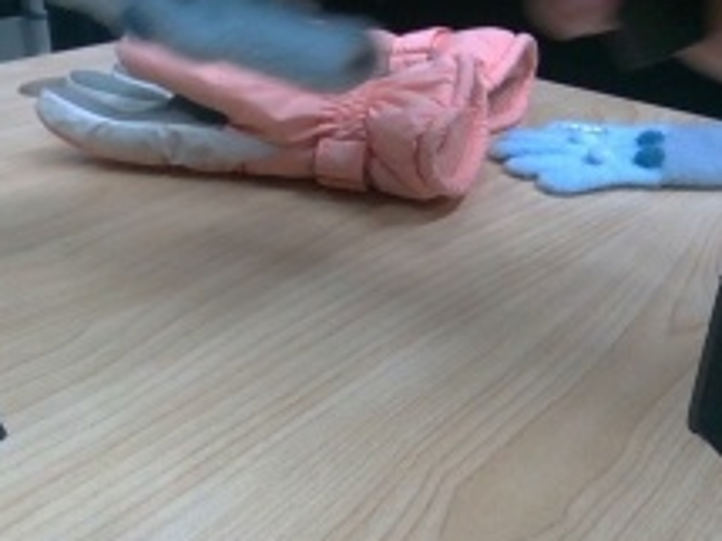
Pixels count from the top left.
Which object, the spot at pixel [25, 82] or the spot at pixel [206, 119], has more distance to the camera?
Answer: spot at pixel [25, 82]
Which object, the spot at pixel [505, 210] or the spot at pixel [48, 428], has more distance to the camera?
Answer: spot at pixel [505, 210]
Which object, the spot at pixel [347, 378] or the spot at pixel [132, 146], has more distance to the camera?
Answer: spot at pixel [132, 146]
Distance of the spot at pixel [656, 260] from the lens? Give it in centimeters. Digits only.
Answer: 29.2
Could you tell me how far apart the spot at pixel [48, 428] and the spot at pixel [347, 378] really are? Give it in centimeters. Digits only.
Answer: 8.5
In three-dimensional space, how far apart are the spot at pixel [132, 146] and the spot at pixel [25, 82]? Give it in centimeters. Digits only.
Answer: 18.9
